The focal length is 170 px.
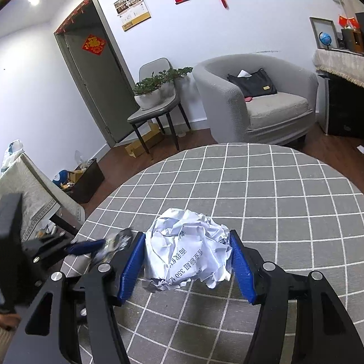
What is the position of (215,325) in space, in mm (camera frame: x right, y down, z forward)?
(29, 129, 113)

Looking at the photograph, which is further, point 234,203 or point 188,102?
point 188,102

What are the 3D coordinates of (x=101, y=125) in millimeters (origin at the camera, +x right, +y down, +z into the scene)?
(-1156, -810, 2178)

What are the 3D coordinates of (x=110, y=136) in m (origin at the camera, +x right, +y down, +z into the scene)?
(-1.057, -0.679, 2.318)

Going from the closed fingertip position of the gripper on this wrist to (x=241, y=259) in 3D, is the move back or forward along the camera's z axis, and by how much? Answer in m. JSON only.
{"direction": "back", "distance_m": 0.044}

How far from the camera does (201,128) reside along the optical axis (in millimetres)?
1710

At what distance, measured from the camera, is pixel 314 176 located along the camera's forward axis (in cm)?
19.2

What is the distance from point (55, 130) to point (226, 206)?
7.081ft

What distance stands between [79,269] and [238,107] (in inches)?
31.81

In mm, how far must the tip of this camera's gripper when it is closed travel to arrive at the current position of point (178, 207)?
118

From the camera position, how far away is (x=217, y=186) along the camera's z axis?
25.1 centimetres

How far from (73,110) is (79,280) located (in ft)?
7.826

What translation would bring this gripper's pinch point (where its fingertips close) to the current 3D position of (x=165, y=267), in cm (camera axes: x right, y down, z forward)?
(-1.4, 0.6, -3.9)

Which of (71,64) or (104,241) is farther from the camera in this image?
(71,64)

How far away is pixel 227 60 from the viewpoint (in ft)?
3.368

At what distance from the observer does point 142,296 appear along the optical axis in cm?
15.8

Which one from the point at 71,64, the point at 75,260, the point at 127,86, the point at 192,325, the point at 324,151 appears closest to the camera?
the point at 192,325

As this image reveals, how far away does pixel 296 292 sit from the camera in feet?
0.180

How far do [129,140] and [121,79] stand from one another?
3.394ft

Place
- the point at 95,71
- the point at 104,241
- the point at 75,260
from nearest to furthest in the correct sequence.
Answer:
the point at 104,241, the point at 75,260, the point at 95,71

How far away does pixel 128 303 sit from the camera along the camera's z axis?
15.3 centimetres

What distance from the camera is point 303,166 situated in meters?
0.215

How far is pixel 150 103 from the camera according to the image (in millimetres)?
1304

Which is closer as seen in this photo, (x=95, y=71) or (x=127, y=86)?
(x=95, y=71)

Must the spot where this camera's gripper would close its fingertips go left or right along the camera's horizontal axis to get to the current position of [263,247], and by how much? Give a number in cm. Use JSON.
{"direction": "right", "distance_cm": 8.1}

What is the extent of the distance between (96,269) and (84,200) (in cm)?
161.8

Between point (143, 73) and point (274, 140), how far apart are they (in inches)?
51.55
